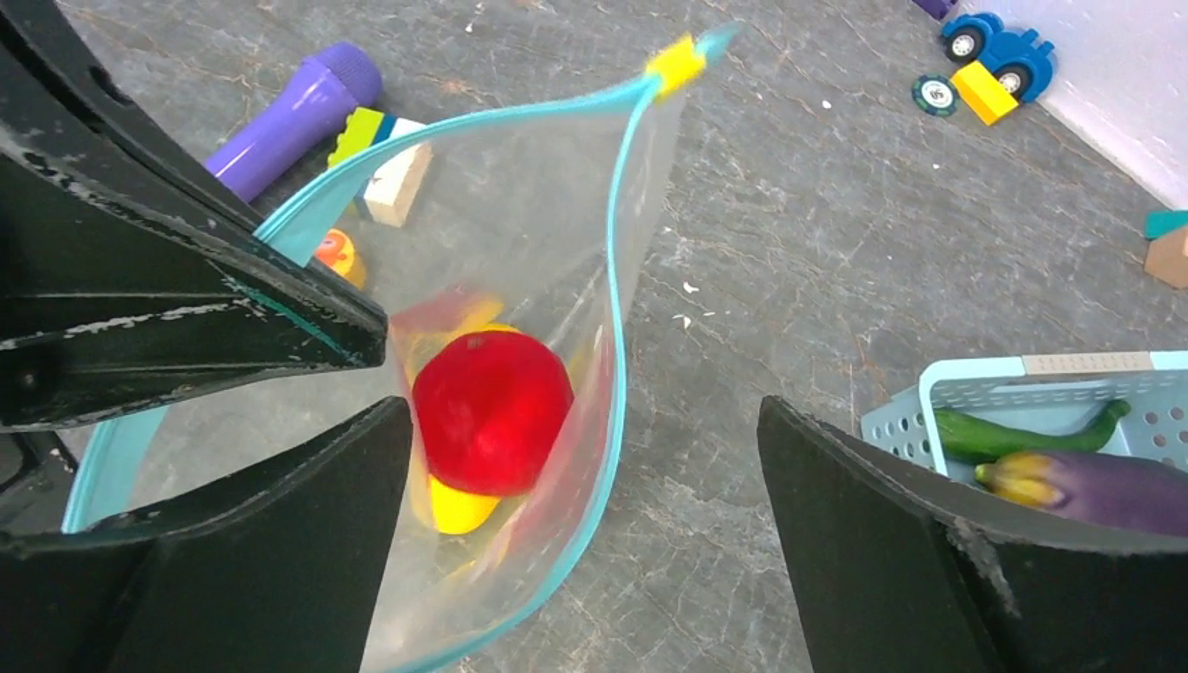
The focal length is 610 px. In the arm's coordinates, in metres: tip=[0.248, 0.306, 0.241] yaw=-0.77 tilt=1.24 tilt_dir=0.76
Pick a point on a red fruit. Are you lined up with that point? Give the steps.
Red fruit: at (492, 391)
Where the gripper would land if lowered vertically: (548, 495)
Gap right in the image ~ -0.029 m
Gap up in the image ~ 0.030 m
Image right, in the arm's axes = (cos(yaw), sin(yaw)) = (cos(-0.77), sin(-0.77)) = (0.718, -0.696)
Image up, in the arm's axes = (-sin(yaw), cos(yaw)) = (0.696, 0.718)
Move = gap right * image right + gap up * image up = -0.029 * (0.718, -0.696) + 0.030 * (0.696, 0.718) = (0.000, 0.042) m
Target = tip + move = (0.248, 0.306) + (0.000, 0.042) = (0.248, 0.348) m
Length of the move = sqrt(0.000**2 + 0.042**2) = 0.042 m
Lined up (within 0.02 m)? 0.042 >= 0.02, so no
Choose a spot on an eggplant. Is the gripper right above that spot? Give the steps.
Eggplant: at (1124, 491)
Where the gripper would land if lowered vertically: (548, 495)
Gap right in the image ~ 0.311 m
Gap up in the image ~ -0.002 m
Image right, in the arm's axes = (cos(yaw), sin(yaw)) = (cos(-0.77), sin(-0.77)) = (0.718, -0.696)
Image up, in the arm's axes = (-sin(yaw), cos(yaw)) = (0.696, 0.718)
Move = gap right * image right + gap up * image up = 0.311 * (0.718, -0.696) + (-0.002) * (0.696, 0.718) = (0.222, -0.218) m
Target = tip + move = (0.248, 0.306) + (0.222, -0.218) = (0.470, 0.088) m
Length of the move = sqrt(0.222**2 + (-0.218)**2) = 0.311 m
Lined up (within 0.02 m)? 0.311 >= 0.02, so no
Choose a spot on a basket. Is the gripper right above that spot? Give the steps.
Basket: at (1041, 393)
Where the gripper would land if lowered vertically: (548, 495)
Gap right in the image ~ 0.299 m
Gap up in the image ~ 0.059 m
Image right, in the arm's axes = (cos(yaw), sin(yaw)) = (cos(-0.77), sin(-0.77)) = (0.718, -0.696)
Image up, in the arm's axes = (-sin(yaw), cos(yaw)) = (0.696, 0.718)
Move = gap right * image right + gap up * image up = 0.299 * (0.718, -0.696) + 0.059 * (0.696, 0.718) = (0.256, -0.166) m
Target = tip + move = (0.248, 0.306) + (0.256, -0.166) = (0.504, 0.140) m
Length of the move = sqrt(0.256**2 + (-0.166)**2) = 0.305 m
Lined up (within 0.02 m)? 0.305 >= 0.02, so no
